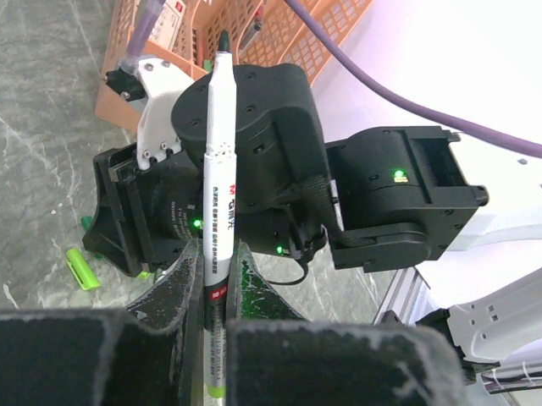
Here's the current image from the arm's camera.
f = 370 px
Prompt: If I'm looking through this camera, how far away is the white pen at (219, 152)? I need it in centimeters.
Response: 10.8

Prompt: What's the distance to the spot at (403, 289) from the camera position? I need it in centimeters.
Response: 73.0

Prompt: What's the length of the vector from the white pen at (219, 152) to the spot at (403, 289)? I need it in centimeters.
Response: 70.2

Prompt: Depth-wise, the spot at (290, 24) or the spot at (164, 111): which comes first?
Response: spot at (164, 111)

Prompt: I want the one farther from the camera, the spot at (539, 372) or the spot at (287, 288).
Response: spot at (539, 372)

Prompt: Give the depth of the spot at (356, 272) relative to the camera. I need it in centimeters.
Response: 64.7

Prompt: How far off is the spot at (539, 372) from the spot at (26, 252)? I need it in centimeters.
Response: 86.9

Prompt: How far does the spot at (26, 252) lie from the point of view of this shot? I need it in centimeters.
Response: 29.6

